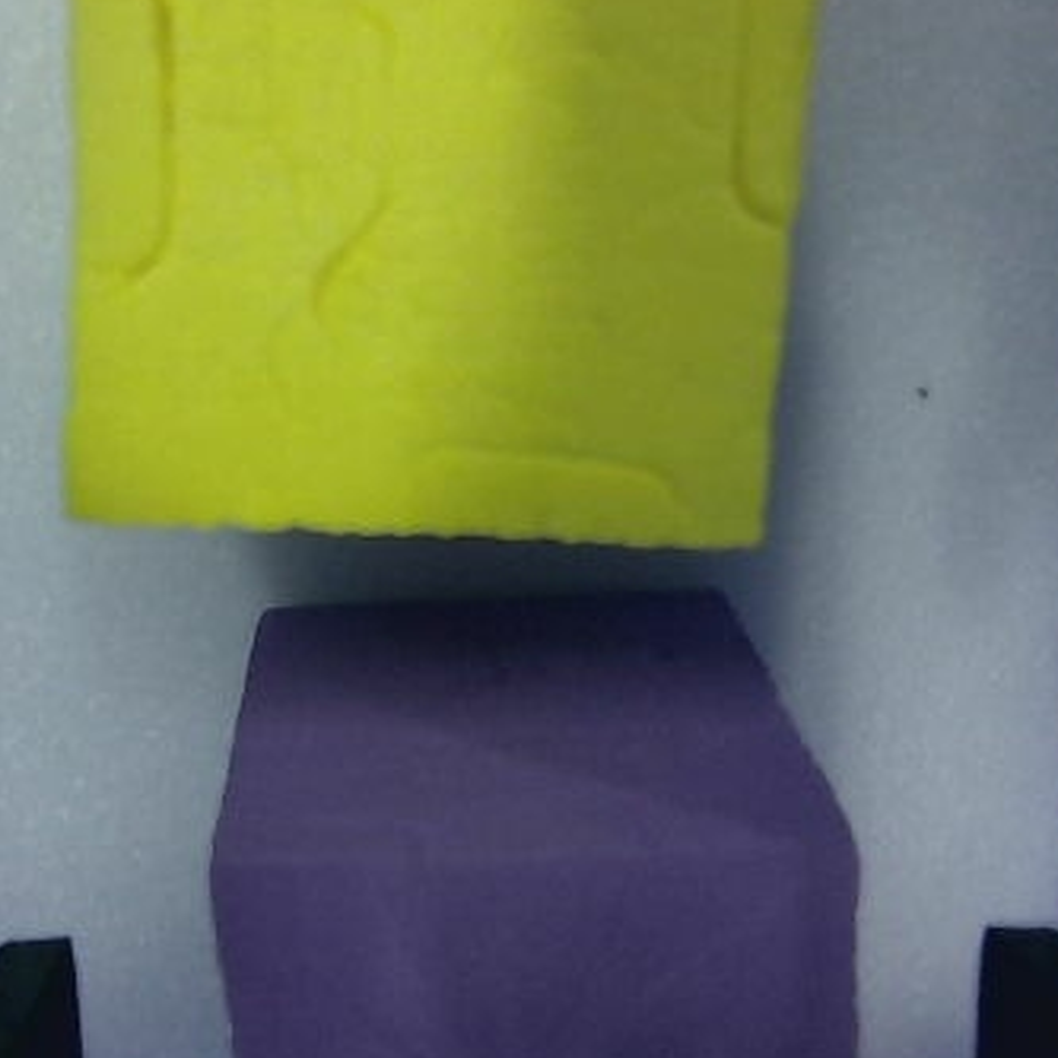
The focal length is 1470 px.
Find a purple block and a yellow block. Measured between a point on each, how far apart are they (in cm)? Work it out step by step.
Purple block: at (538, 884), depth ≈ 13.9 cm
Yellow block: at (443, 138), depth ≈ 12.8 cm
Gap across the image ≈ 6.9 cm
Depth gap = 13.9 − 12.8 = 1.1 cm
Distance = √(gap across the image² + depth gap²) = √(6.9² + 1.1²) = 7.0 cm
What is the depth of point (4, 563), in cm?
18.7
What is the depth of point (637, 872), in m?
0.14
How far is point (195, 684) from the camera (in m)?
0.19
